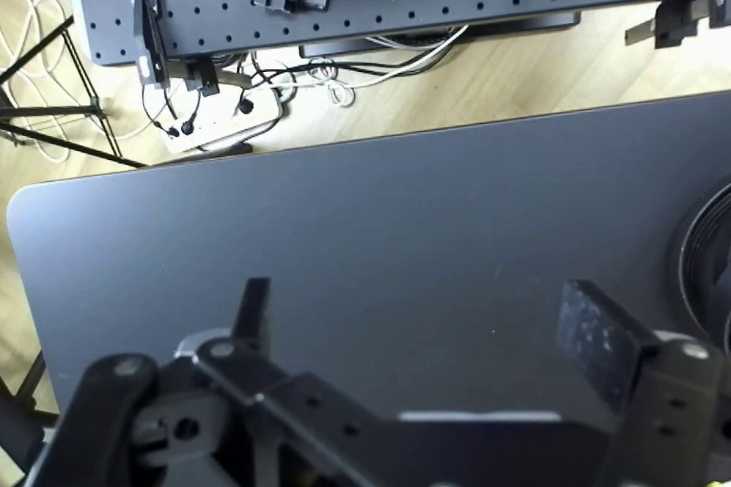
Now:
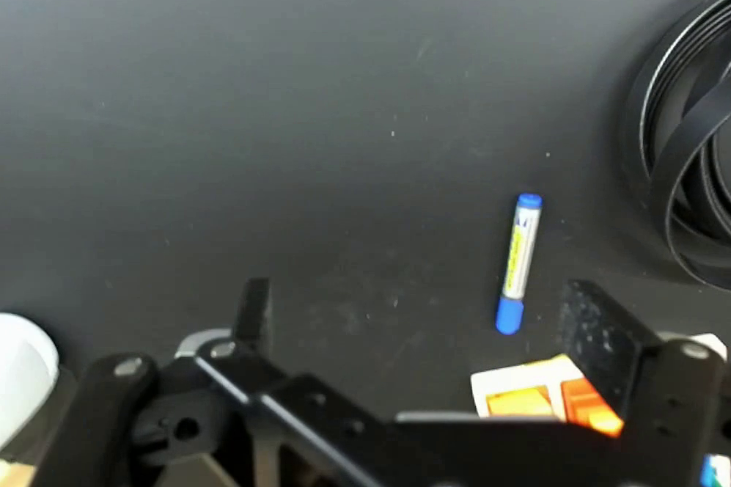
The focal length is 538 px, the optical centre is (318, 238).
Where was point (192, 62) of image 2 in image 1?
[335, 311]
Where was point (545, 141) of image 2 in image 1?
hidden
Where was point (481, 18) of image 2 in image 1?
[532, 241]
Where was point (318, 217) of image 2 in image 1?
[451, 401]
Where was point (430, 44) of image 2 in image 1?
[501, 265]
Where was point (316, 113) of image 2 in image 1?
[430, 327]
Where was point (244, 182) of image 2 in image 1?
[388, 385]
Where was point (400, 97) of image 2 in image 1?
[490, 304]
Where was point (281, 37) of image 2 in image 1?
[392, 283]
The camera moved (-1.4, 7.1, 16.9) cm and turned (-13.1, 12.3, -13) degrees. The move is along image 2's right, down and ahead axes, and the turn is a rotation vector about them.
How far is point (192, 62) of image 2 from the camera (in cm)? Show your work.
Match in image 1: (335, 311)
Lens distortion: small
Corrected for the turn = (335, 311) rotated by (13.1, -12.3, 13) degrees = (216, 177)
Disparity in y = 177 − 62 = 115 px
Pixels from centre = 177 − 238 = -61 px
Depth = (focal length × move down − pixels from centre × move ahead) / disparity = (538 × 7.1 − (-61) × 16.9) / 115 = (3819.8 − (-1030.9)) / 115 = 4850.7 / 115 = 42.2 cm
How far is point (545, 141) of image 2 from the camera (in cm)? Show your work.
Match in image 1: hidden, so can't triangulate
Estimated depth ≈ 41.5 cm
